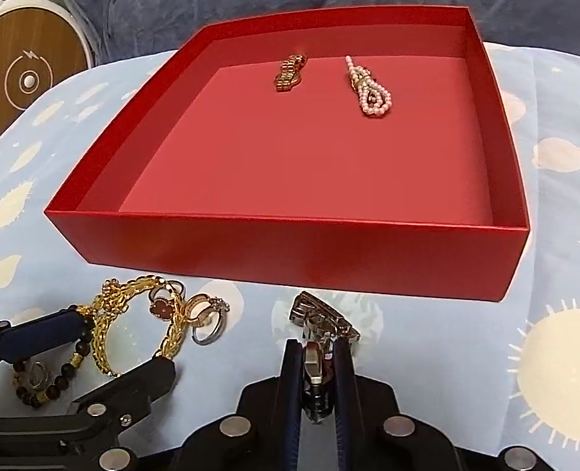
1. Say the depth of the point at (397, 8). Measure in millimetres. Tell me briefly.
Depth: 274 millimeters.
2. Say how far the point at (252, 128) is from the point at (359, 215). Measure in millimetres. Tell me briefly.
Close to 118 millimeters.
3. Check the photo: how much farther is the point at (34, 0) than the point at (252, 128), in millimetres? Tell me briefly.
Something like 515 millimeters.
